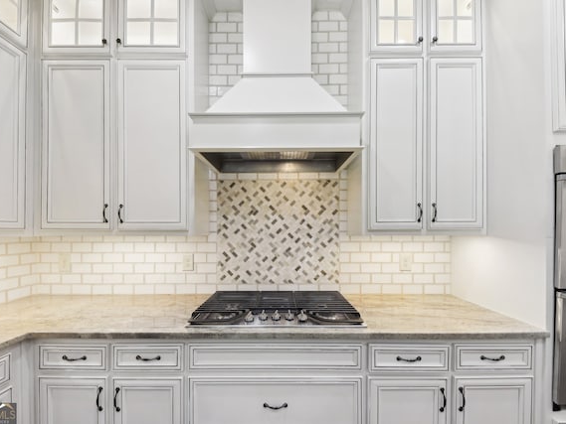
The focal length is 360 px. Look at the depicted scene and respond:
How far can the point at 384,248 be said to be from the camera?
243cm

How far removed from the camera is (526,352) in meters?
1.71

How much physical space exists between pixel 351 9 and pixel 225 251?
1789mm

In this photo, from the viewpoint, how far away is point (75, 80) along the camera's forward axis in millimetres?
2012

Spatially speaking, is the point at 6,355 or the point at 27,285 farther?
the point at 27,285

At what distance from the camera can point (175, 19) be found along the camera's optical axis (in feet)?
6.72

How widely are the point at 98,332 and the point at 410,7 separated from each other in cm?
240

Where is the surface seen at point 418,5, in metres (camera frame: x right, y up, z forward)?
(0.77, 1.18, 2.06)

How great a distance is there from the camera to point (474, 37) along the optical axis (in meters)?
2.07

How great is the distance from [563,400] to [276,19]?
2392mm

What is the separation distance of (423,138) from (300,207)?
2.84 feet

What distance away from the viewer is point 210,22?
2403 millimetres

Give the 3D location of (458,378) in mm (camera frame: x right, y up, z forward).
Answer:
(826, -790, 1715)

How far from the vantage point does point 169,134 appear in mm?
2026

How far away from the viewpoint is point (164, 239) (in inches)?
93.2

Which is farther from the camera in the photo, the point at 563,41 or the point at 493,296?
the point at 493,296

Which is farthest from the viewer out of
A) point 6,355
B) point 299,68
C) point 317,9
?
point 317,9

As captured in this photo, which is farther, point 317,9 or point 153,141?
point 317,9

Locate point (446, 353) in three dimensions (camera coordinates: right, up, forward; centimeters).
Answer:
(77, -67, 171)

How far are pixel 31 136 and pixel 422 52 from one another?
2263mm

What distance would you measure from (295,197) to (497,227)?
46.8 inches

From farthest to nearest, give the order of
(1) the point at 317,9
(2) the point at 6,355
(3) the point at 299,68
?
1. (1) the point at 317,9
2. (3) the point at 299,68
3. (2) the point at 6,355

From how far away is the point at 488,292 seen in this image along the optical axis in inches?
81.5
